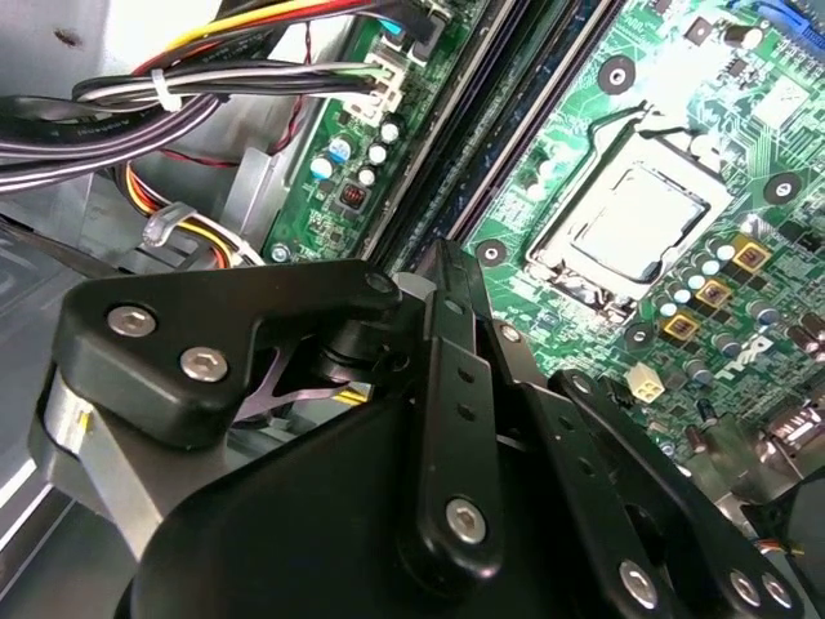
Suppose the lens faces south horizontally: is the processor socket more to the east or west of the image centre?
west

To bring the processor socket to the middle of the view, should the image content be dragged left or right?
left

